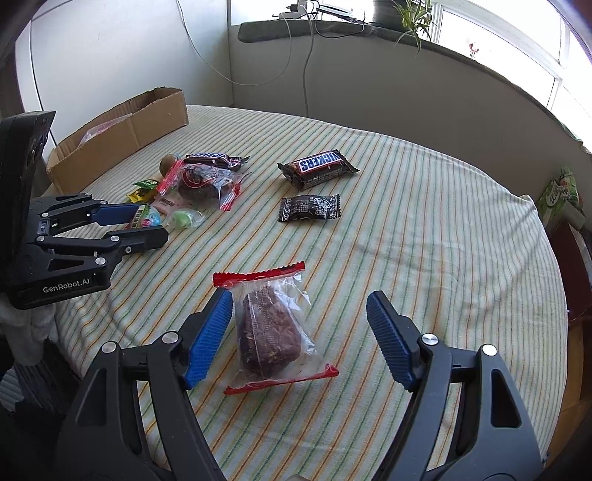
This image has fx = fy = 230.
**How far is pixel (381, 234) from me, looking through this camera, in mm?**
178

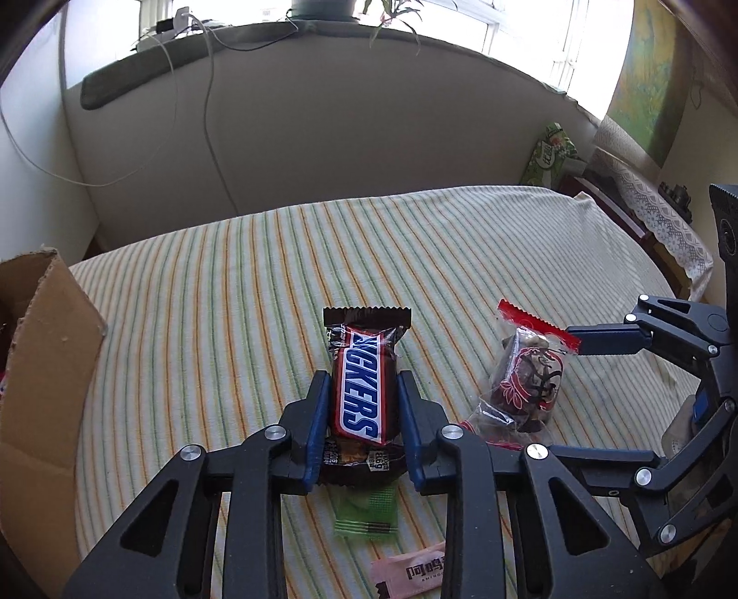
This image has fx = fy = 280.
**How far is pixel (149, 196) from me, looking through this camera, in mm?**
404

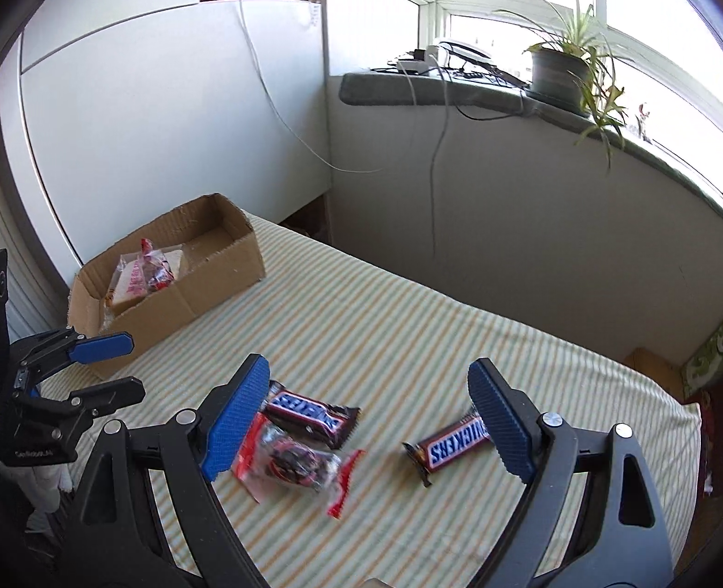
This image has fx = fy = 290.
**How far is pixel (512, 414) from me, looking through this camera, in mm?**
73

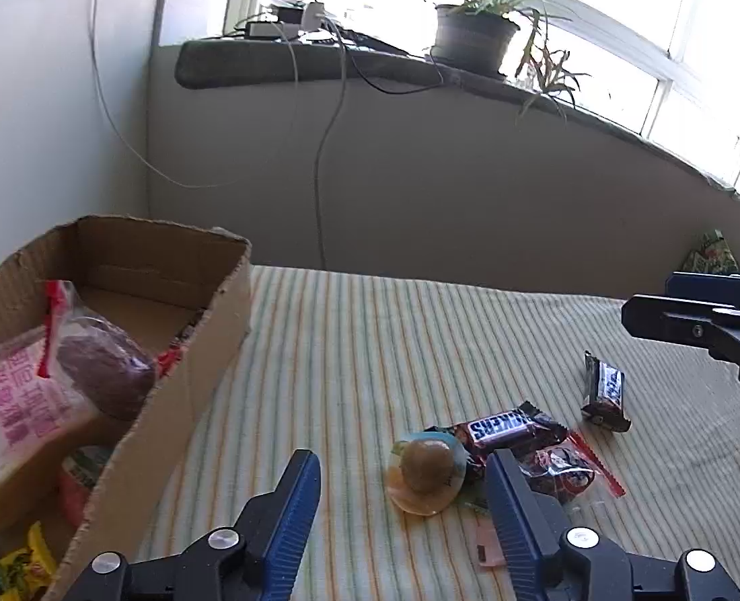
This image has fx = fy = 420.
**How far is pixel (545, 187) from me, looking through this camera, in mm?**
683

